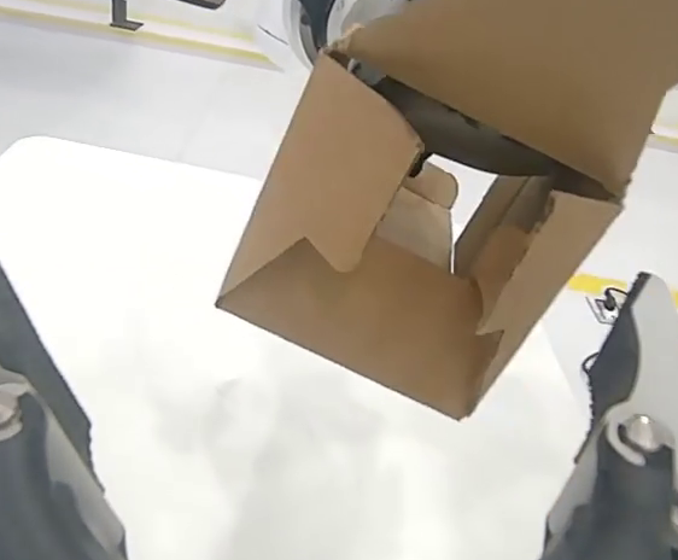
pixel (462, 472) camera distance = 0.43 metres
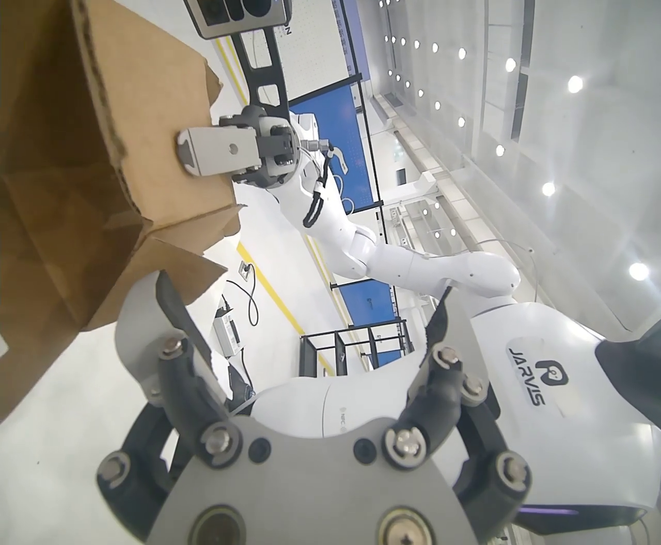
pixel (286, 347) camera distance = 2.28 metres
